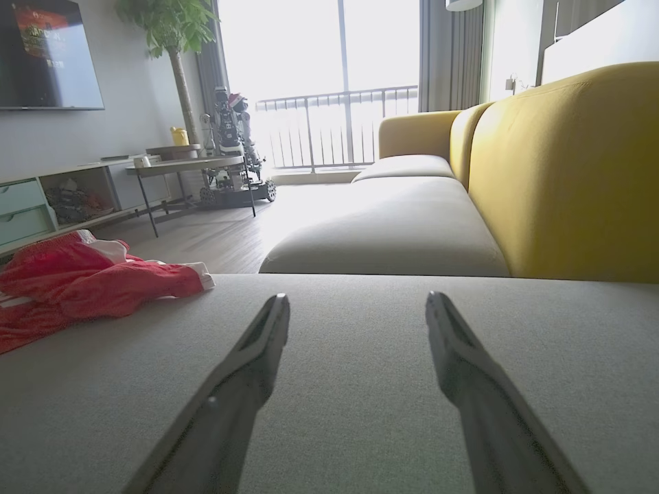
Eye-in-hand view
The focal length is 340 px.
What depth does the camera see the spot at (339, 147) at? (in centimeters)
around 372.5 cm
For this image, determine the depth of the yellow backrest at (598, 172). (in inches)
around 19.4 in
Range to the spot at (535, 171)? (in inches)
around 22.2 in
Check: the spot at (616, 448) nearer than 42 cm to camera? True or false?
true
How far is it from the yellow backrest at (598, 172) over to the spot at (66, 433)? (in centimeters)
around 72.5 cm
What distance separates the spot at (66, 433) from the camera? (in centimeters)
around 29.9 cm
